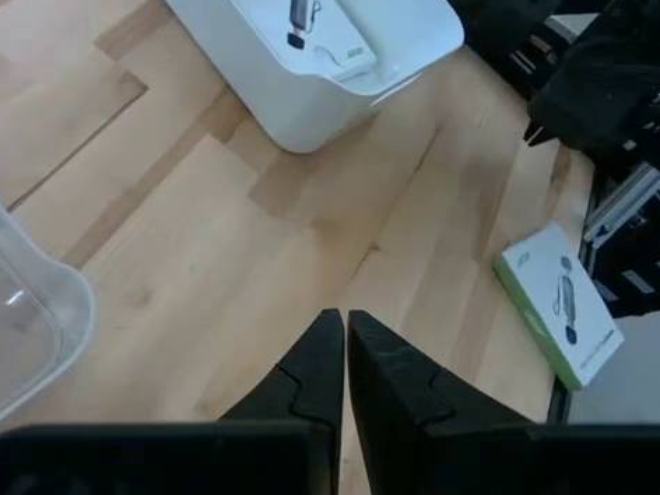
1. Checking: how far is the surface at (x=20, y=53) from my camera right now?
A: 20.2 in
B: 9.6 in
B: 9.6 in
2. Is it the surface at (x=129, y=410) or the surface at (x=332, y=228) that's farther from the camera?
A: the surface at (x=332, y=228)
B: the surface at (x=129, y=410)
A: the surface at (x=332, y=228)
3. Is the surface at (x=171, y=375) or the surface at (x=277, y=206) the nearer one?
A: the surface at (x=171, y=375)
B: the surface at (x=277, y=206)
A: the surface at (x=171, y=375)
4. The surface at (x=88, y=161): less than 6 in from camera?
A: Yes
B: No
B: No
5. distance from the surface at (x=277, y=206) to the surface at (x=129, y=410)?
A: 21.7 in
B: 5.8 in
C: 11.2 in
B: 5.8 in
6. What's the z-distance of the surface at (x=58, y=74) from the camera?
A: 19.9 in
B: 4.9 in
C: 9.8 in
C: 9.8 in
